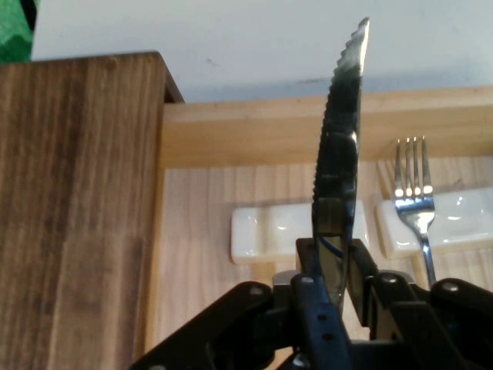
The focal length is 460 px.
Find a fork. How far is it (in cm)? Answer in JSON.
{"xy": [414, 206], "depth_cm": 35.2}
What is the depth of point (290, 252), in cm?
36.0
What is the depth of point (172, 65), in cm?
46.1
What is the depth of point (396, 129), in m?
0.339
